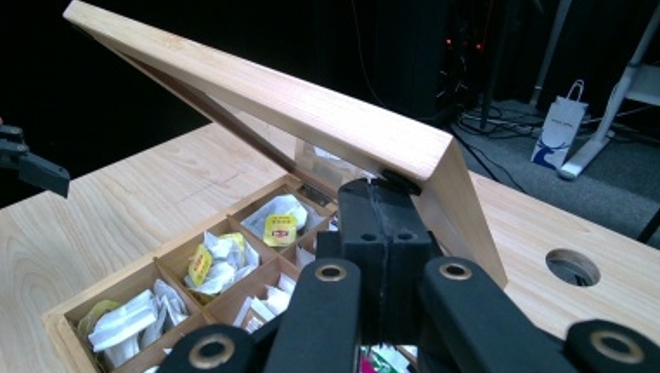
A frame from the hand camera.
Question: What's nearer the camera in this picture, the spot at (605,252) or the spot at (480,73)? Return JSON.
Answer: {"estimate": "spot at (605,252)"}

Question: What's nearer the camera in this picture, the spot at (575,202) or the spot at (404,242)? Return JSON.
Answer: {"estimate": "spot at (404,242)"}

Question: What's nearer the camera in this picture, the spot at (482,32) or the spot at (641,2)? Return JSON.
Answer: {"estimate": "spot at (641,2)"}

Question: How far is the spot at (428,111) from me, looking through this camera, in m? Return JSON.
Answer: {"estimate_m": 1.71}

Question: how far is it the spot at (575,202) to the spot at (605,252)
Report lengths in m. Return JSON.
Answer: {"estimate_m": 1.26}

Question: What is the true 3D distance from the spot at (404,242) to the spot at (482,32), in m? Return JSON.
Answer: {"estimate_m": 2.11}

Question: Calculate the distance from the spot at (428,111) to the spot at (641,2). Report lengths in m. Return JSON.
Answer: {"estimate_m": 0.95}

